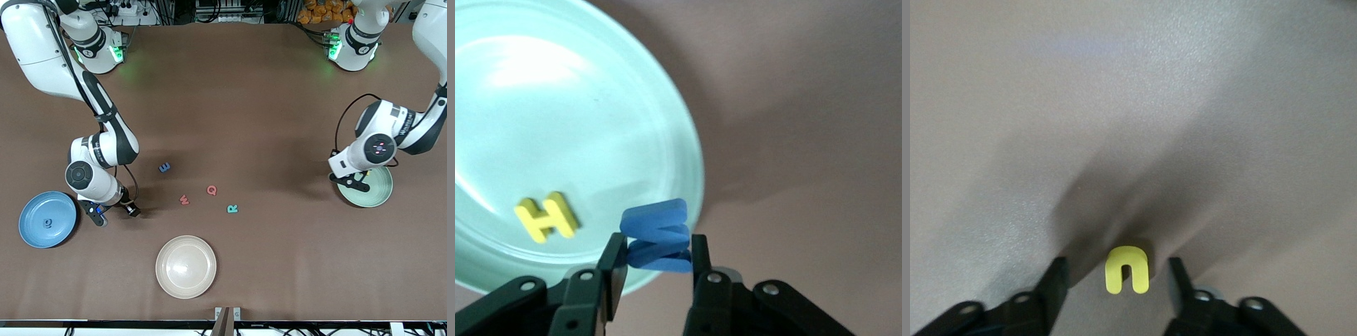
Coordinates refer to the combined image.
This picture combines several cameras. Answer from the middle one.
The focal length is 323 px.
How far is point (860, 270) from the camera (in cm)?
22.2
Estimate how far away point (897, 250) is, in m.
0.213
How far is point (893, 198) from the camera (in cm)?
19.6
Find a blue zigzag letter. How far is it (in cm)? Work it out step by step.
Location: (655, 234)
Edge pixels: (632, 241), (689, 234)
Apparent size = √((689 - 632)² + (241 - 234)²) = 57 px
Real size ≈ 2.8 cm
Depth = focal length × real size / apparent size = 323 × 2.8 / 57 = 15.9 cm
